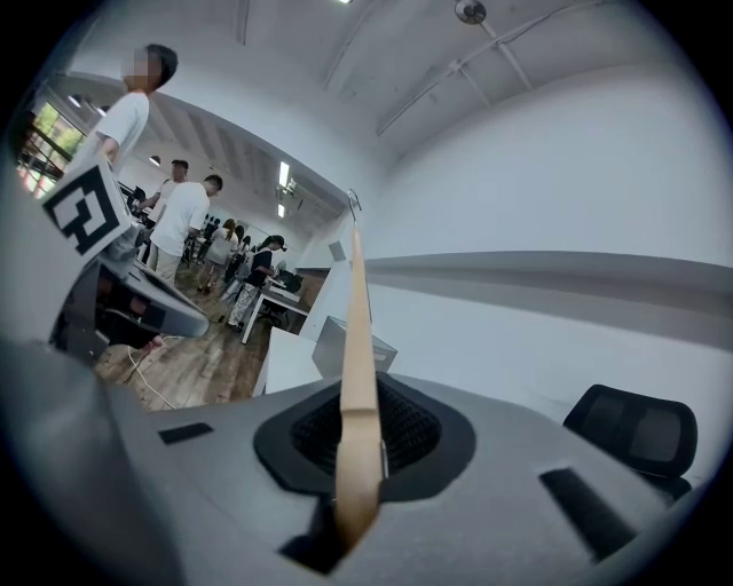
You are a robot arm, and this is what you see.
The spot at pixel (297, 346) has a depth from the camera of 88.7 cm.
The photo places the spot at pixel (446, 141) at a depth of 118.3 cm.
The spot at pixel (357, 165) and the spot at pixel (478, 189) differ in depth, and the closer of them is the spot at pixel (478, 189).
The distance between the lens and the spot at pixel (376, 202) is 186.5 cm.
